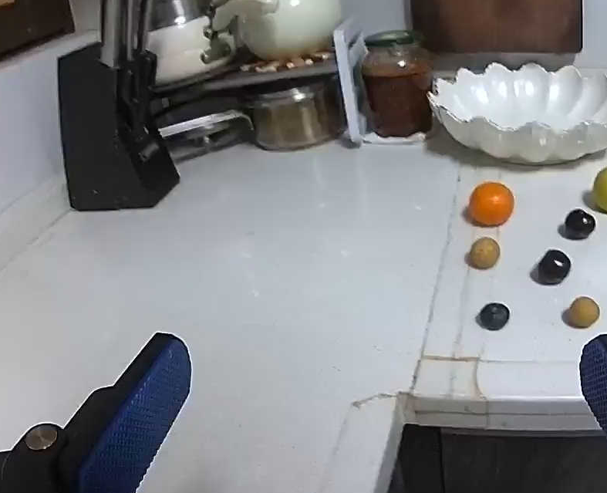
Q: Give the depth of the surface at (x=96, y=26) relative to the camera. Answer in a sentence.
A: The distance from the camera to the surface at (x=96, y=26) is 28.2 inches.
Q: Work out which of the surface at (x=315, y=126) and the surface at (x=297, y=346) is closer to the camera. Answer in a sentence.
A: From the camera's viewpoint, the closer of the surface at (x=315, y=126) and the surface at (x=297, y=346) is the surface at (x=297, y=346).
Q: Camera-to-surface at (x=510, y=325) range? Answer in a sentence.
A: The distance between the lens and the surface at (x=510, y=325) is 12.7 inches.
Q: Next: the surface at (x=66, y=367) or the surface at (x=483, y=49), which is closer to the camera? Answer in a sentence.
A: Looking at the surface at (x=66, y=367) and the surface at (x=483, y=49), the camera sits closer to the surface at (x=66, y=367).
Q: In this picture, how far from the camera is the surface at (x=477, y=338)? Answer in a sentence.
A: Seen from the camera, the surface at (x=477, y=338) lies at a depth of 12.7 inches.
